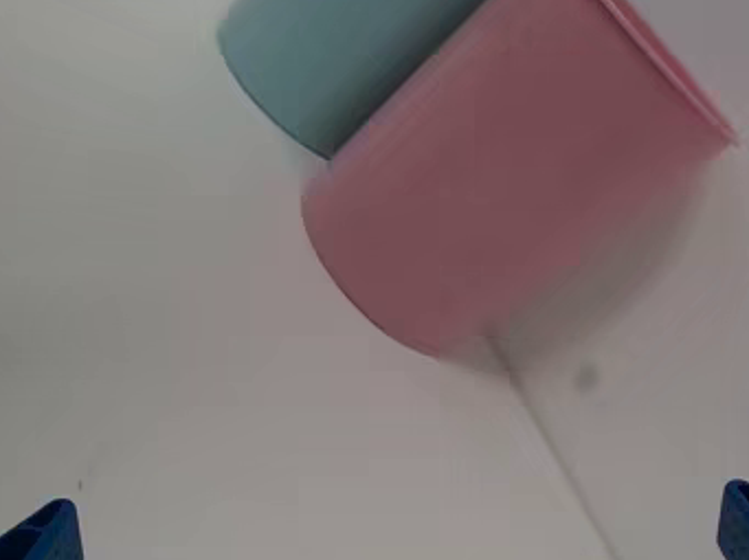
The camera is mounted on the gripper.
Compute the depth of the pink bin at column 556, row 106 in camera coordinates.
It's about 45.0 cm away.
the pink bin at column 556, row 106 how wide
14.8 cm
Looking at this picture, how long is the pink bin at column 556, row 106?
I'd guess 26.6 cm.
